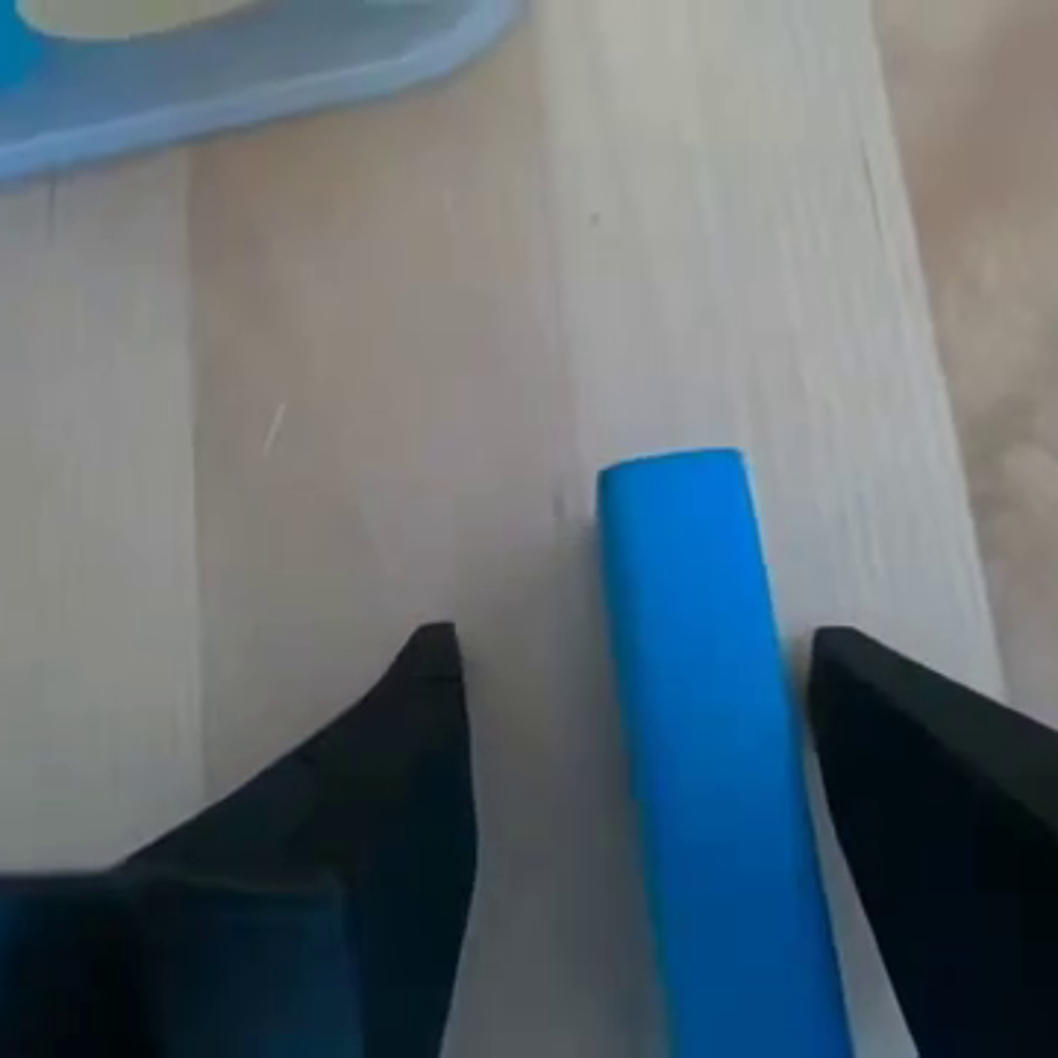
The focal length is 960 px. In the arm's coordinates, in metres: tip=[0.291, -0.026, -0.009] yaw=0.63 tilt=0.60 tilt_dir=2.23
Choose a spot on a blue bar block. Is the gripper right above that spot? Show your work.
Blue bar block: pixel (730, 850)
Where the gripper would land: (640, 695)
Offset right in the image: about 0.006 m
Offset up in the image: about -0.016 m
Image right, in the arm's axes = (cos(yaw), sin(yaw)) = (cos(0.63), sin(0.63)) = (0.808, 0.589)
Image up, in the arm's axes = (-sin(yaw), cos(yaw)) = (-0.589, 0.808)
Move = offset right * image right + offset up * image up = 0.006 * (0.808, 0.589) + (-0.016) * (-0.589, 0.808) = (0.014, -0.009) m
Target = tip + move = (0.291, -0.026) + (0.014, -0.009) = (0.305, -0.035) m
Length of the move = sqrt(0.014^2 + (-0.009)^2) = 0.017 m
Lined up (within 0.02 m)? 0.017 < 0.02, so yes
